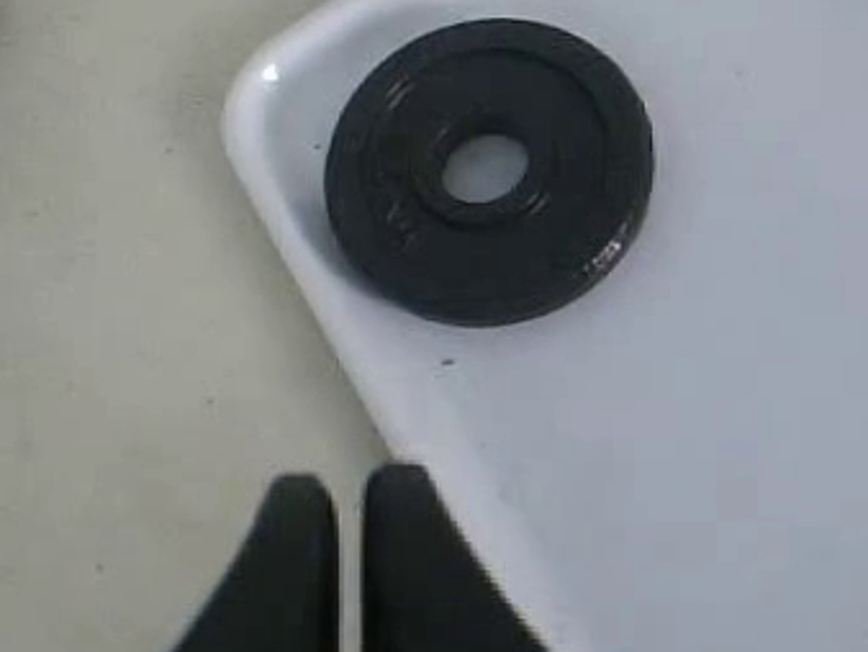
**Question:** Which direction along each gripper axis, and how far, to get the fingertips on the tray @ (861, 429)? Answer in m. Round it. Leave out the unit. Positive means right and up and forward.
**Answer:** (0.13, -0.08, 0.17)

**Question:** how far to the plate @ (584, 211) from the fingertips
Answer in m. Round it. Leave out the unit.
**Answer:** 0.23

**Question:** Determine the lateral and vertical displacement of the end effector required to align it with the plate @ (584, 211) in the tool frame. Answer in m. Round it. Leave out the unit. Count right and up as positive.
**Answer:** (0.07, -0.04)

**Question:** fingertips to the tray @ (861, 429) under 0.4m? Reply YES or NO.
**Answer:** YES.

